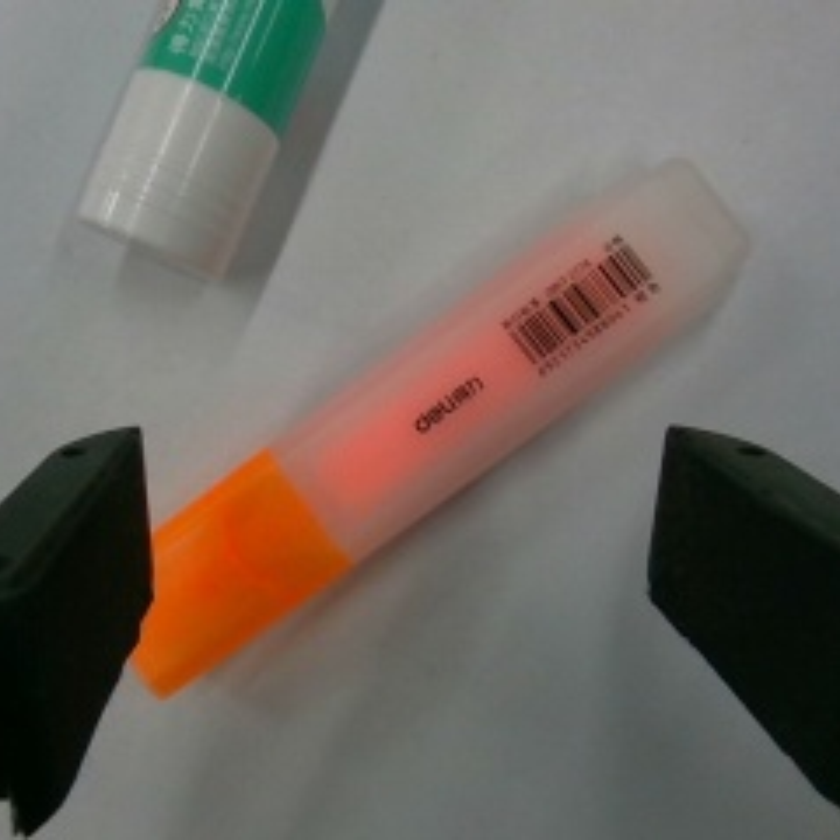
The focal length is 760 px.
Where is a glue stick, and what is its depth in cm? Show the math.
Pixel: (194, 141)
Edge pixels: (132, 82), (278, 142)
Size in pixels = sqrt((278 - 132)**2 + (142 - 82)**2) = 158 px
Real size ~ 2.4 cm
Depth = focal length * real size / size in pixels = 760 * 2.4 / 158 = 11.5 cm
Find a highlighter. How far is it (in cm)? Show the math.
Pixel: (624, 271)
Edge pixels: (378, 366), (465, 484)
Size in pixels = sqrt((465 - 378)**2 + (484 - 366)**2) = 147 px
Real size ~ 2.3 cm
Depth = focal length * real size / size in pixels = 760 * 2.3 / 147 = 11.9 cm
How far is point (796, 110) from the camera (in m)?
0.128
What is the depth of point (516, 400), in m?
0.118
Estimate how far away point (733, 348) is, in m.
0.129
